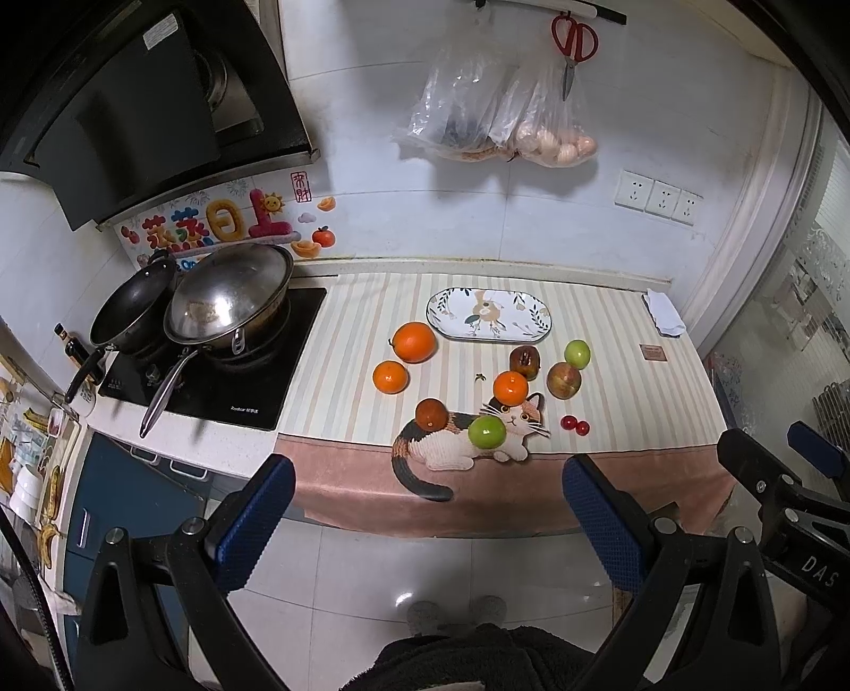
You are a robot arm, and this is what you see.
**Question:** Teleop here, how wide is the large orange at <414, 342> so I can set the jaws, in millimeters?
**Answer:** About 81 millimeters.

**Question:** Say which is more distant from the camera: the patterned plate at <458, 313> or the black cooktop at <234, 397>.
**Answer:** My answer is the patterned plate.

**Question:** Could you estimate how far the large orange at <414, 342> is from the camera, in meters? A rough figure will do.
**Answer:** Around 0.61 meters.

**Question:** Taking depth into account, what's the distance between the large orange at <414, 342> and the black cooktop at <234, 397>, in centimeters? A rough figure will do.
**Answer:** Just about 40 centimeters.

